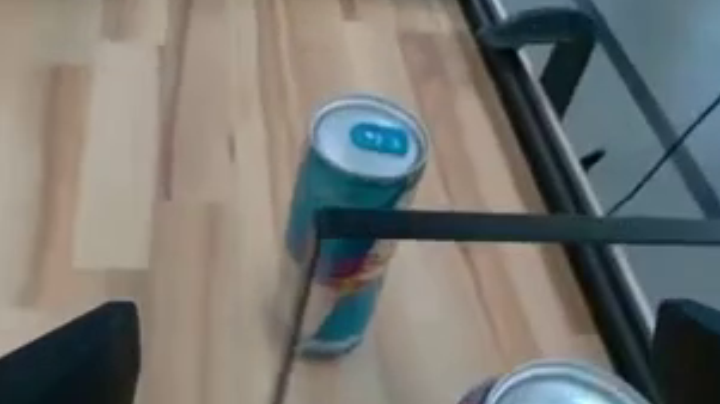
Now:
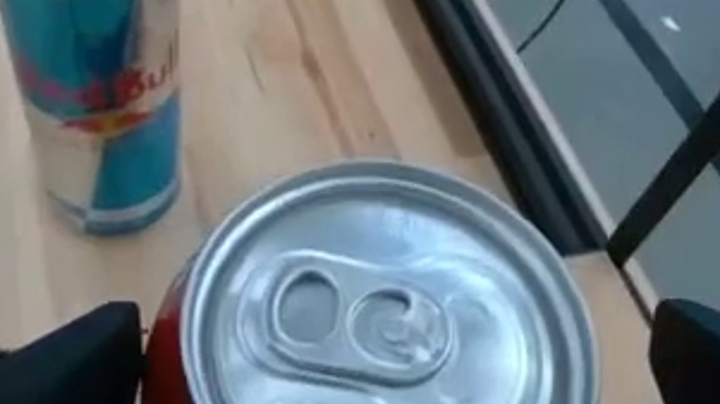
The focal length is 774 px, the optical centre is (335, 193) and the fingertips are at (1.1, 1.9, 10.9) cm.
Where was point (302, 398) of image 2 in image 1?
out of view
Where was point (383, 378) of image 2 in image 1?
out of view
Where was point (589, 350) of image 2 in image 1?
out of view
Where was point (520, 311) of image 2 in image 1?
out of view
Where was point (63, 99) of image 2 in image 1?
[323, 266]
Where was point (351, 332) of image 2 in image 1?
out of view
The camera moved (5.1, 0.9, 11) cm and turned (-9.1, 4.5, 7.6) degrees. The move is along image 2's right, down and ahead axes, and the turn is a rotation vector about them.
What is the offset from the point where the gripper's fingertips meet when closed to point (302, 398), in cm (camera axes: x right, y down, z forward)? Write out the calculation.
In image 1: out of view, so can't triangulate
Depth ≈ 9.6 cm
Right of the camera = (x − centre x) × depth ÷ focal length = (302 − 335) × 9.6 ÷ 774 = -0.4 cm
Down from the camera = (y − centre y) × depth ÷ focal length = (398 − 193) × 9.6 ÷ 774 = 2.5 cm
From the fingertips = (right, down, depth) − fingertips = (-0.4, 2.5, 9.6) − (1.1, 1.9, 10.9) = (-1.5, 0.6, -1.3) cm
Between the fingers? yes
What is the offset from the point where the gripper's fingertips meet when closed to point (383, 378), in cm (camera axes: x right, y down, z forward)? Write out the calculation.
In image 1: out of view, so can't triangulate
Depth ≈ 9.8 cm
Right of the camera = (x − centre x) × depth ÷ focal length = (383 − 335) × 9.8 ÷ 774 = 0.6 cm
Down from the camera = (y − centre y) × depth ÷ focal length = (378 − 193) × 9.8 ÷ 774 = 2.3 cm
From the fingertips = (right, down, depth) − fingertips = (0.6, 2.3, 9.8) − (1.1, 1.9, 10.9) = (-0.5, 0.4, -1.1) cm
Between the fingers? yes
